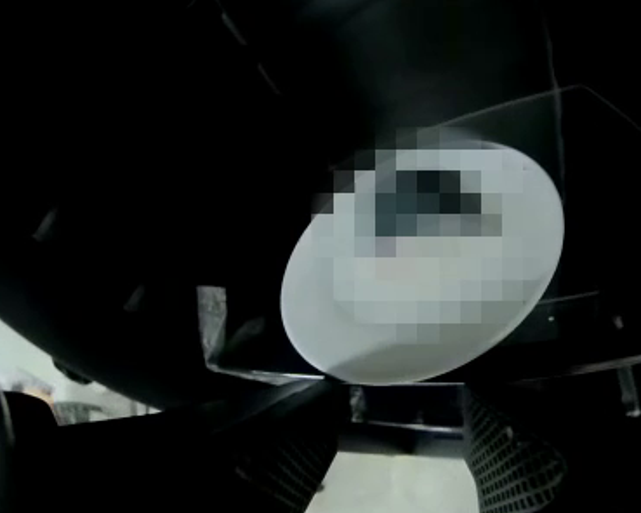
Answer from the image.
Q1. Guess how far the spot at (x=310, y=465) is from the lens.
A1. 8 cm

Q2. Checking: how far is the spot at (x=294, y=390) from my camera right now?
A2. 8 cm

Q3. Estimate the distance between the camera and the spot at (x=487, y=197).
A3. 10 cm

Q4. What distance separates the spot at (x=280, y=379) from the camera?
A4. 13 cm

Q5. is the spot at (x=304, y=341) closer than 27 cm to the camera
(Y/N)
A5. Y

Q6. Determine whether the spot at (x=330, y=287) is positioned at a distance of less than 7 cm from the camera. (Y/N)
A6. N

